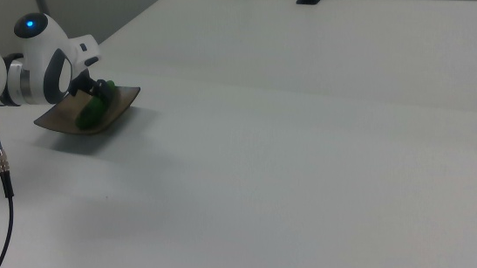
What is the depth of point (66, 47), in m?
1.110
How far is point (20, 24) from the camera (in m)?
1.049
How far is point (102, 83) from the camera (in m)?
1.254
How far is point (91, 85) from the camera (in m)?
1.260
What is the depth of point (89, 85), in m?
1.257
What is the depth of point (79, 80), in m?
1.217
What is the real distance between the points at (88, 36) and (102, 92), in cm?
14.4
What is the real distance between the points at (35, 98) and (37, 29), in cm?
13.5
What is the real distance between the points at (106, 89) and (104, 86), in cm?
1.4
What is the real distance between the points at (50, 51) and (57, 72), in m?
0.044
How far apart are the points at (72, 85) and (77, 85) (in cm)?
1.3
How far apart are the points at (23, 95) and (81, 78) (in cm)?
19.2
